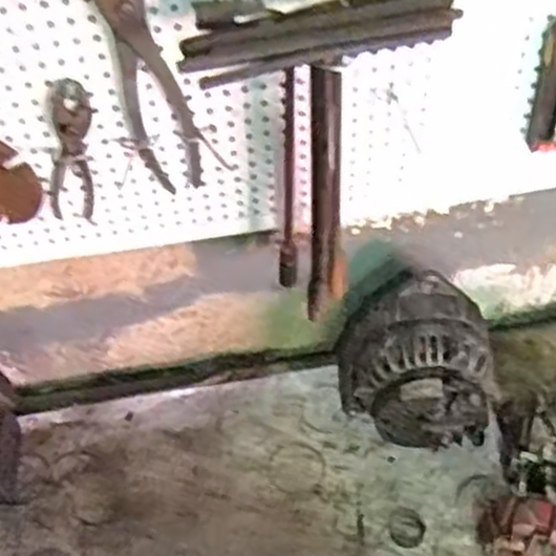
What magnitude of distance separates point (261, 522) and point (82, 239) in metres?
0.37

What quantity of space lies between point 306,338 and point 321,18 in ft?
1.76

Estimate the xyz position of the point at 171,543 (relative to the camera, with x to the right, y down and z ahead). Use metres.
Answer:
(-0.122, 0.303, 0.894)

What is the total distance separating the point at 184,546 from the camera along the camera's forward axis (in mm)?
890

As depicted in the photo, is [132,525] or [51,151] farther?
[132,525]

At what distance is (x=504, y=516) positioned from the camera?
83.0 centimetres

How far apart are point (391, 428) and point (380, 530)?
0.12m

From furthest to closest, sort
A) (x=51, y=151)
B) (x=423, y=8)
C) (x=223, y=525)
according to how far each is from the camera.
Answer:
(x=223, y=525), (x=51, y=151), (x=423, y=8)

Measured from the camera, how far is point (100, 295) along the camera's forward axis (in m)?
0.96

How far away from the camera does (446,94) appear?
0.78m

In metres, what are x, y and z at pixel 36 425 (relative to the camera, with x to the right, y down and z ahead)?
(-0.307, 0.188, 1.018)

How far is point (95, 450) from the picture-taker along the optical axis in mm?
986

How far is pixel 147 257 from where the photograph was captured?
3.052 ft

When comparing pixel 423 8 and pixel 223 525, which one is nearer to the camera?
pixel 423 8

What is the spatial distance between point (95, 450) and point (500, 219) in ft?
1.81

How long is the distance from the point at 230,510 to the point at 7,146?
451 mm

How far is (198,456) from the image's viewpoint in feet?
3.16

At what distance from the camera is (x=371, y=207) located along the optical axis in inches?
35.45

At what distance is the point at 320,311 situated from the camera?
83.1 centimetres

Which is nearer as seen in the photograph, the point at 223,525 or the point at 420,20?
the point at 420,20

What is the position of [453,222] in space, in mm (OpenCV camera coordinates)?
(200, -57, 967)

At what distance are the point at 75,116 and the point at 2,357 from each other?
411mm

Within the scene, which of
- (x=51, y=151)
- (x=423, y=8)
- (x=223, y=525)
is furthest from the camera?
(x=223, y=525)
